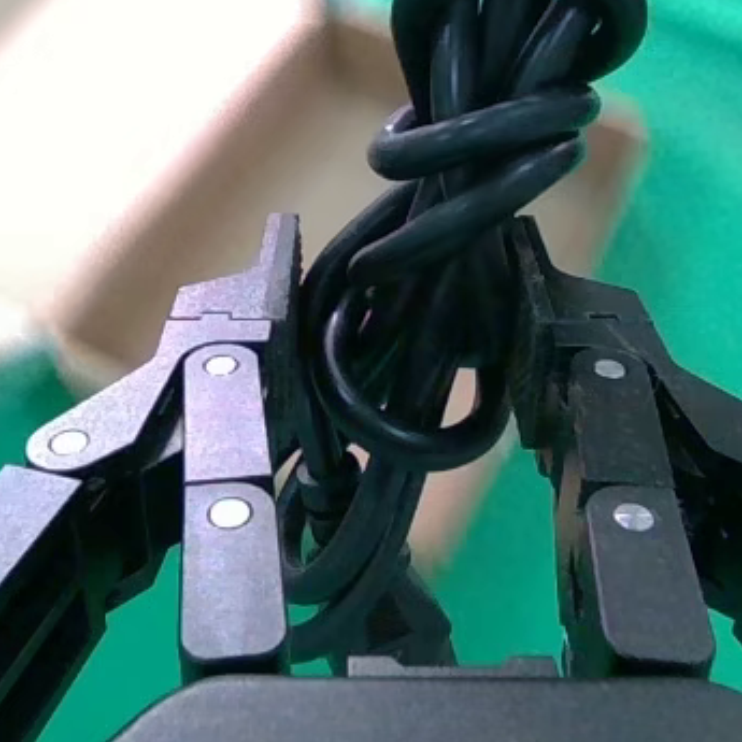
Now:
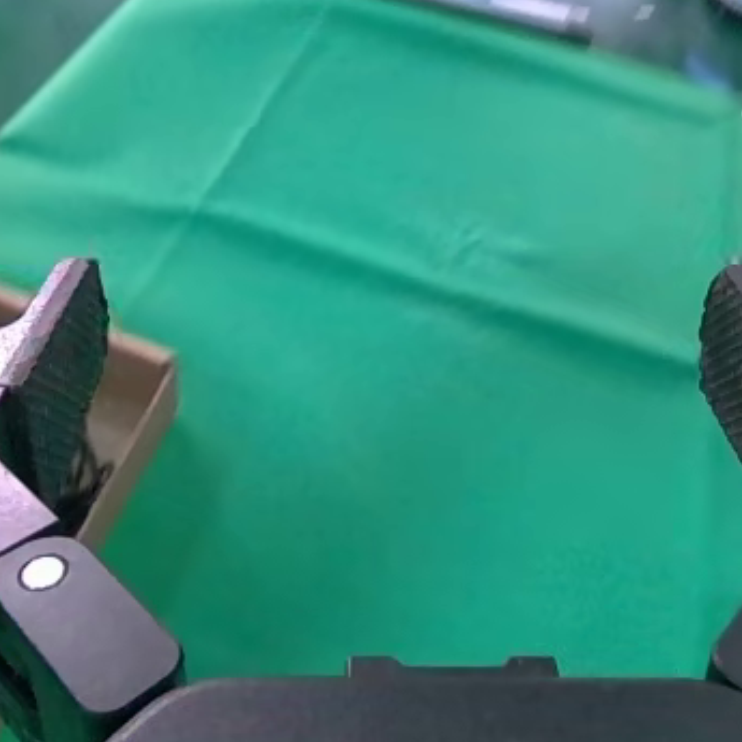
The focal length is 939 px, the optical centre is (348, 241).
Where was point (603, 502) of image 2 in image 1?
out of view
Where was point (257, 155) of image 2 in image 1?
out of view
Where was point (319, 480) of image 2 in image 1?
out of view
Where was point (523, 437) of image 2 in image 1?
out of view
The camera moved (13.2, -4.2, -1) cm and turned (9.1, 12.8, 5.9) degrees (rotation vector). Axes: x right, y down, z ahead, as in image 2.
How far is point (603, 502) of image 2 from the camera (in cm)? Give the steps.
Same point in image 1: out of view, so can't triangulate
Estimated depth ≈ 50.1 cm
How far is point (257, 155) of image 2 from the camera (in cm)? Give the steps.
Same point in image 1: out of view, so can't triangulate
Estimated depth ≈ 66.4 cm
